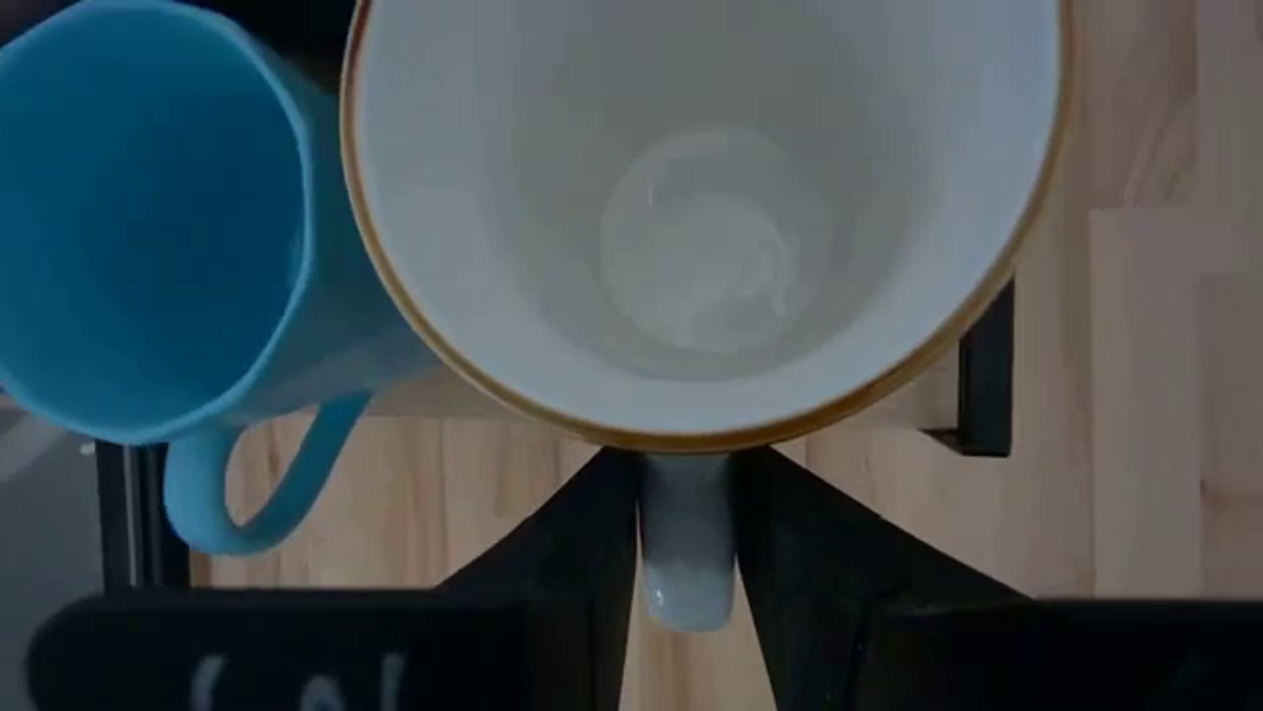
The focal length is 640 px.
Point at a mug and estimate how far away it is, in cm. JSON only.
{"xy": [200, 316], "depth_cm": 17.1}
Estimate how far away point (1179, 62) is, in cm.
30.2
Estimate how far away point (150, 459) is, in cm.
39.1
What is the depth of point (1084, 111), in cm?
30.9
